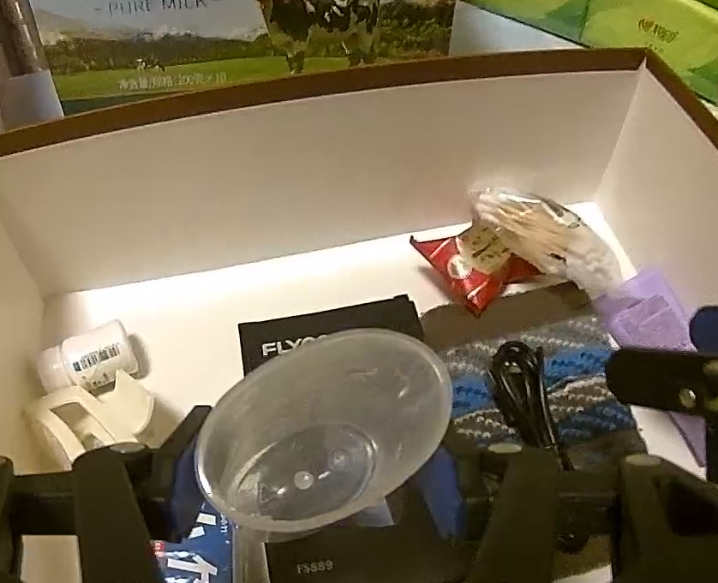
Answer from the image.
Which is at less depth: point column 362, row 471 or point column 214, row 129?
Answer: point column 362, row 471
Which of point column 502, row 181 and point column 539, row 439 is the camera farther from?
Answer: point column 502, row 181
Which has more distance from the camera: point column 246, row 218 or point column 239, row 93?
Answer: point column 246, row 218
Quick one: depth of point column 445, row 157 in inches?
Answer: 12.6
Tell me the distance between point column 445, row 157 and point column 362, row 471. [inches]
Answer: 8.7
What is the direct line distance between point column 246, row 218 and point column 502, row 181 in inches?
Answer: 5.6
